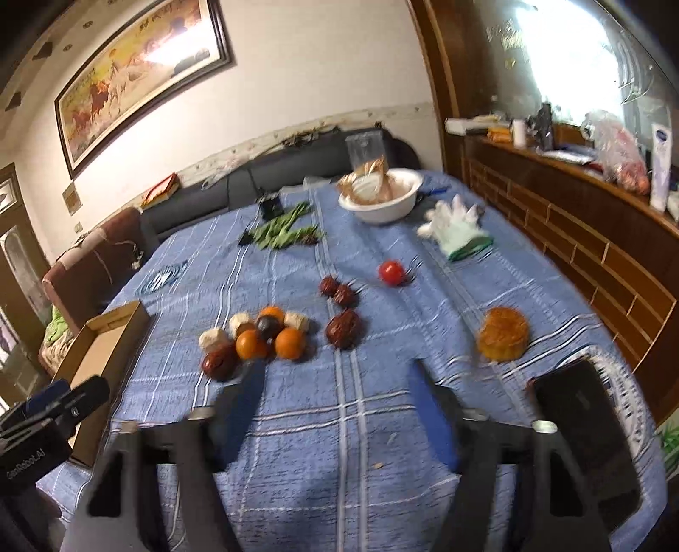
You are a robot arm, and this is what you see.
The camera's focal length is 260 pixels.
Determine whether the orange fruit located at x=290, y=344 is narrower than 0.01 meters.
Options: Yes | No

No

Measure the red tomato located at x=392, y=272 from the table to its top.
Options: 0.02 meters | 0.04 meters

0.02 meters

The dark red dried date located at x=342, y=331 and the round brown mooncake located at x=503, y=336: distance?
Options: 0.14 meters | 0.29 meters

0.14 meters

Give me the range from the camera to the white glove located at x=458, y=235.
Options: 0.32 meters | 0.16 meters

0.32 meters

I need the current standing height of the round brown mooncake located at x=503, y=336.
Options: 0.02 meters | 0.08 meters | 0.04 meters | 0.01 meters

0.02 meters

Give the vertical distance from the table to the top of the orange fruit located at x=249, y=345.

0.03 meters

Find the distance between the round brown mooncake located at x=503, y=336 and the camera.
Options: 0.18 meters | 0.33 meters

0.18 meters

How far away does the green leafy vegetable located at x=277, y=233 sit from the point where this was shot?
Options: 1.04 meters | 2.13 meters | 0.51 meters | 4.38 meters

0.51 meters

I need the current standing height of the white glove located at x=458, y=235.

0.03 meters

